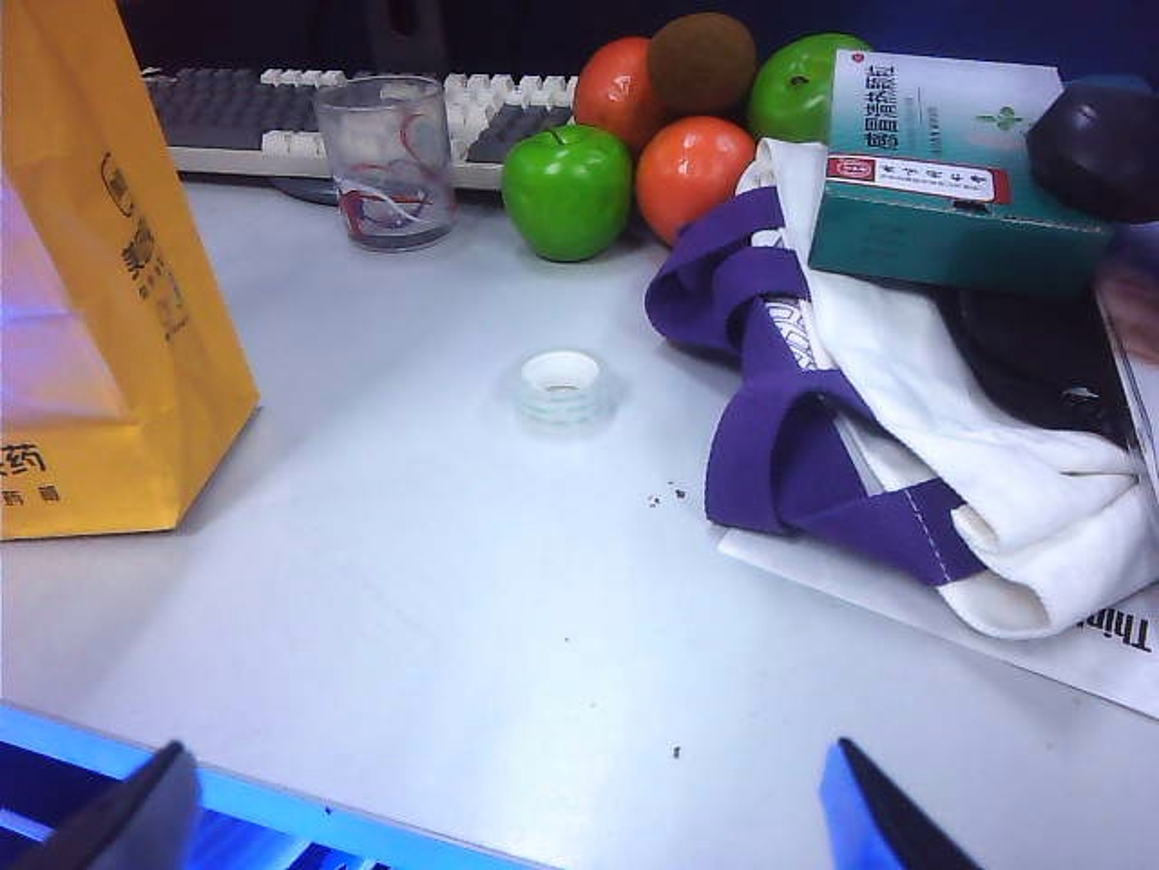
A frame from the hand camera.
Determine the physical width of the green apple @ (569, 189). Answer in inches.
3.1 inches
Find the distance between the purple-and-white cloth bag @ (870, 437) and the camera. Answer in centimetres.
28.6 centimetres
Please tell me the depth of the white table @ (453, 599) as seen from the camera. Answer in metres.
0.289 metres
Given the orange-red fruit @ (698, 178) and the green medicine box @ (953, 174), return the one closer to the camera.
the green medicine box
